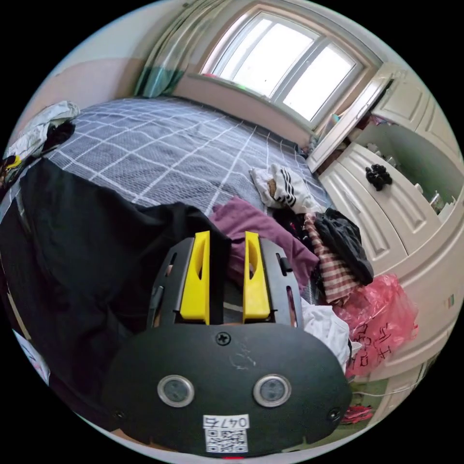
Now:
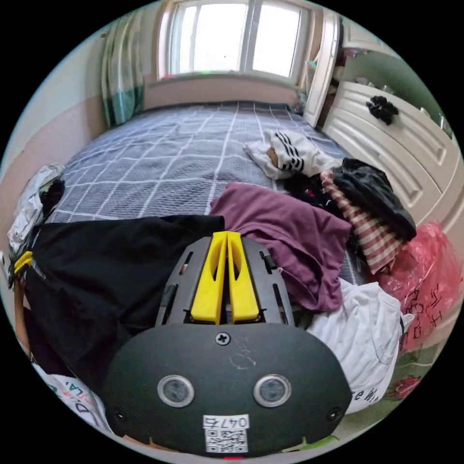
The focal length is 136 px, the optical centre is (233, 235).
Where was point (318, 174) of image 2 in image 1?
[304, 213]
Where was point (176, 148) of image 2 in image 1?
[192, 146]
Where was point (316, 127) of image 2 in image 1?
[314, 173]
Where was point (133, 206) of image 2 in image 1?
[139, 181]
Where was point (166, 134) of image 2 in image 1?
[186, 128]
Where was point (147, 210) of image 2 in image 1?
[153, 190]
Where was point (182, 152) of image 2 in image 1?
[197, 151]
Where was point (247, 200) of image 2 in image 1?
[245, 215]
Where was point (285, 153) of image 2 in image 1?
[283, 189]
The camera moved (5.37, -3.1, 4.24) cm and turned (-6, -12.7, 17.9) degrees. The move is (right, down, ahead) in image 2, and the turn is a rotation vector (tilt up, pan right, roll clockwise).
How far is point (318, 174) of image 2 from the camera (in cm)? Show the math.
Same point in image 1: (304, 213)
Lens distortion: too large to triangulate
Estimated depth: about 37.3 cm
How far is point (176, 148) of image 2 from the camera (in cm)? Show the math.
Same point in image 1: (192, 146)
Lens distortion: too large to triangulate
Estimated depth: about 53.0 cm
